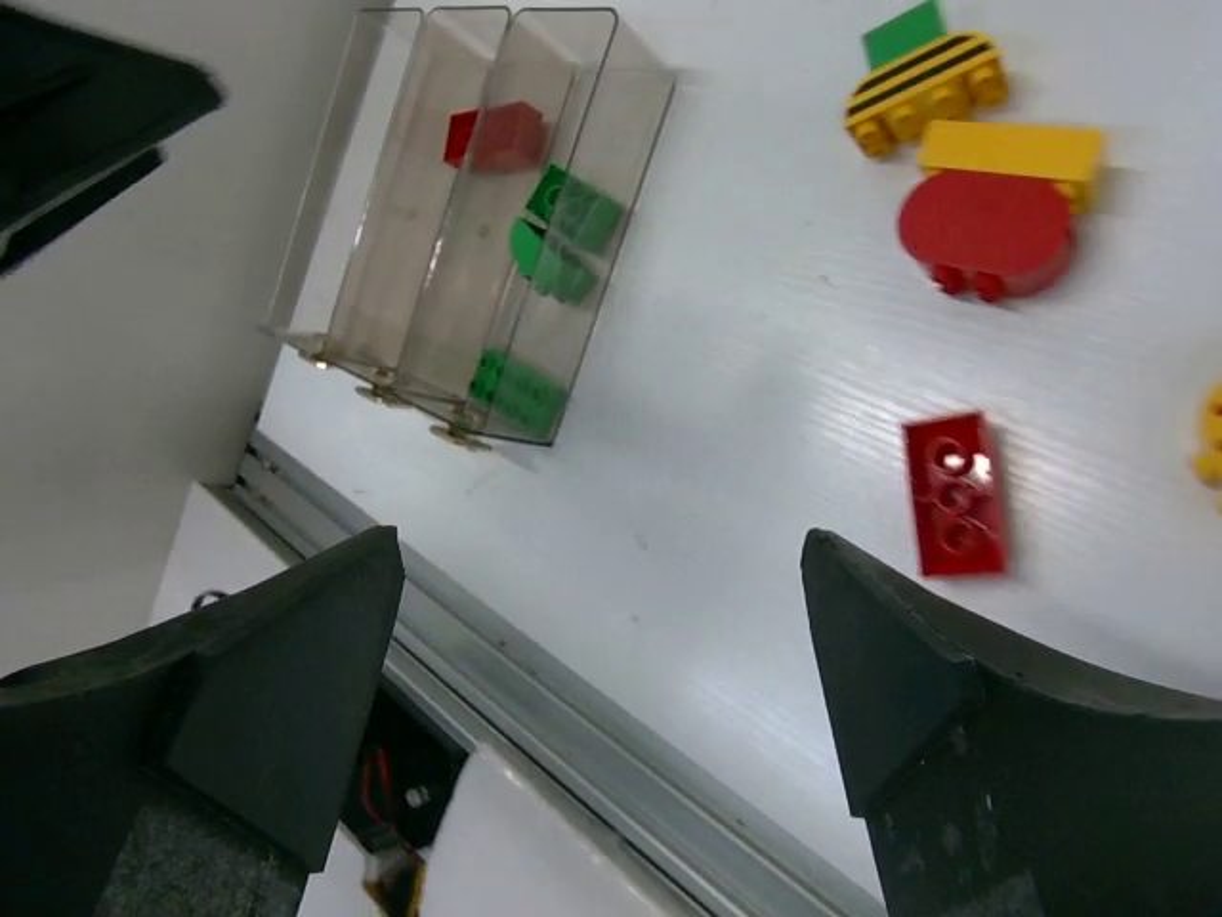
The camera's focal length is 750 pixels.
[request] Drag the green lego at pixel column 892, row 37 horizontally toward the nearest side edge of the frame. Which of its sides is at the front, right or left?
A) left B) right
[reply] B)
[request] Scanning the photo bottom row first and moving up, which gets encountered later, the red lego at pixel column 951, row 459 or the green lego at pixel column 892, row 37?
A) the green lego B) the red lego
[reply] A)
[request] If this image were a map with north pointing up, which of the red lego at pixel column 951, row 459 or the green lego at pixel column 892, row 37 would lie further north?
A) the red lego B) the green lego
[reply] B)
